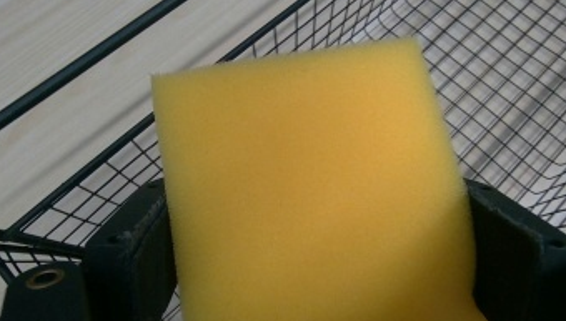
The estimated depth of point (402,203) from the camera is three inches.
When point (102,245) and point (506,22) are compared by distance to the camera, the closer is point (102,245).
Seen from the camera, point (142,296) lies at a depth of three inches.
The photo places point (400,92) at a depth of three inches.
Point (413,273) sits three inches from the camera.
